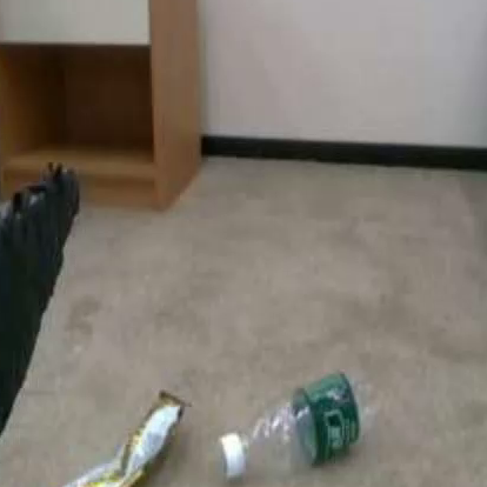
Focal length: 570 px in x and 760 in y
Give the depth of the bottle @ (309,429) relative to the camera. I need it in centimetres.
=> 62.3cm from the camera.
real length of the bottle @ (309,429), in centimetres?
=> Probably 15.5cm.
